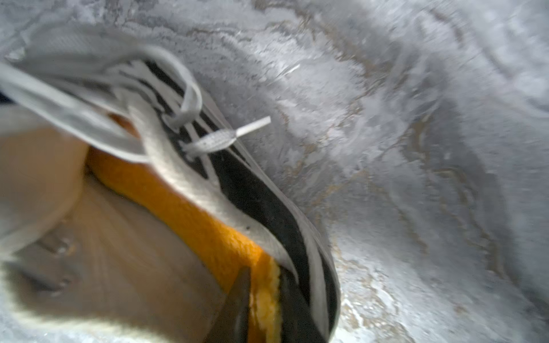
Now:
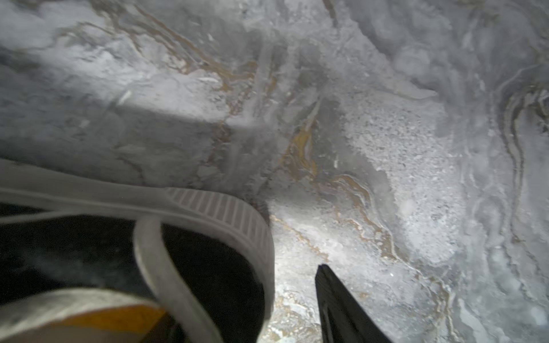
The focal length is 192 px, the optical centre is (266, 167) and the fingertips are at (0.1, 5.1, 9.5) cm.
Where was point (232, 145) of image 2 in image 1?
[360, 117]
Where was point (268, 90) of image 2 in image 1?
[398, 83]
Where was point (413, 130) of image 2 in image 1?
[528, 144]
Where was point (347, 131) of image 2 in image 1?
[461, 130]
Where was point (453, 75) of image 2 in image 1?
out of view
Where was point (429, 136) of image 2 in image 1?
[546, 153]
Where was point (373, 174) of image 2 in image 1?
[484, 176]
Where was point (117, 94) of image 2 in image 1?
[290, 65]
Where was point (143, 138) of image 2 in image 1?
[297, 97]
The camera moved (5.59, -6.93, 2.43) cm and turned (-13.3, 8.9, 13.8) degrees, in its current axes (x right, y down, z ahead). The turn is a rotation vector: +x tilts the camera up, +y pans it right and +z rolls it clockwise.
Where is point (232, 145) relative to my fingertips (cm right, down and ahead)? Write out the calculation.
Match in image 1: (360, 117)
Lens distortion: small
With the camera's turn undone = (360, 117) rotated by (13.3, -8.9, -13.8) degrees = (313, 51)
Parallax in y = 51 - 145 = -94 px
Pixels from centre = 51 - 167 = -116 px
Depth = (focal length * move down - pixels from centre * move ahead) / parallax = (192 * (-6.93) - (-116) * 2.43) / (-94) = (-1330.56 - (-281.88)) / (-94) = -1048.68 / (-94) = 11.2 cm
Right of the camera = (x - centre x) * depth / focal length = (232 - 266) * 11.2 / 192 = -2.0 cm
Down from the camera = (y - centre y) * depth / focal length = (145 - 167) * 11.2 / 192 = -1.3 cm
Offset = (right, down, depth) - fingertips = (-2.0, -1.3, 11.2) - (0.1, 5.1, 9.5) = (-2.1, -6.4, 1.7) cm
Between the fingers? no
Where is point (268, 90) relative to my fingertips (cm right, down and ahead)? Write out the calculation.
Match in image 1: (398, 83)
Lens distortion: small
With the camera's turn undone = (398, 83) rotated by (13.3, -8.9, -13.8) degrees = (345, 4)
Parallax in y = 4 - 90 = -86 px
Pixels from centre = 4 - 167 = -163 px
Depth = (focal length * move down - pixels from centre * move ahead) / parallax = (192 * (-6.93) - (-163) * 2.43) / (-86) = (-1330.56 - (-396.09)) / (-86) = -934.47 / (-86) = 10.9 cm
Right of the camera: about 0.1 cm
Down from the camera: about -4.1 cm
Offset = (right, down, depth) - fingertips = (0.1, -4.1, 10.9) - (0.1, 5.1, 9.5) = (0.0, -9.2, 1.4) cm
Between the fingers? no
